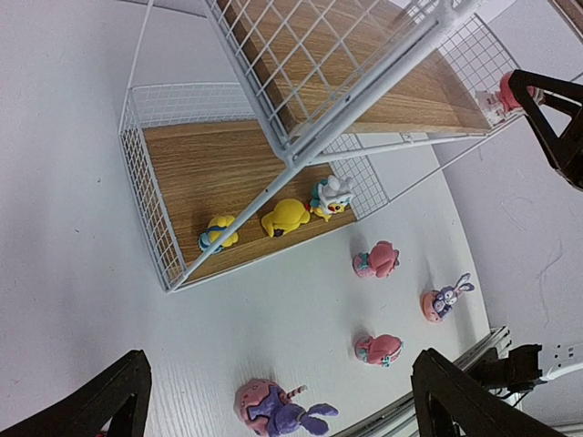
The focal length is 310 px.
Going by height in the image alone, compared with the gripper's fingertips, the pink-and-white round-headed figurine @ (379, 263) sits higher.
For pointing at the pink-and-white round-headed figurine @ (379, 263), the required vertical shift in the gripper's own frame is down.
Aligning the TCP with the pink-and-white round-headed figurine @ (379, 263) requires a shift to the right.
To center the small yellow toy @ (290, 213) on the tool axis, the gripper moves 0.7 cm right and 5.6 cm down.
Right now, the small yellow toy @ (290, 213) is 24.8 cm from the gripper tips.
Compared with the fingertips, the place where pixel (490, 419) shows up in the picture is lower.
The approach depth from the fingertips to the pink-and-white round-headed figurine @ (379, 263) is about 27.6 cm.
